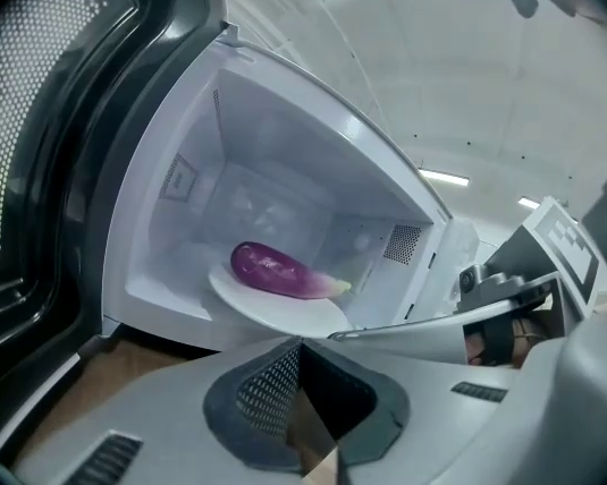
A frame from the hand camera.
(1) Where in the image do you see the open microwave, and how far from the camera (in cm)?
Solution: (283, 152), 21.7 centimetres
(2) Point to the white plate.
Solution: (283, 307)
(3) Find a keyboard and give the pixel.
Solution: keyboard not visible
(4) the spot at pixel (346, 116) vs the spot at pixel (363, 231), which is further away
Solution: the spot at pixel (363, 231)
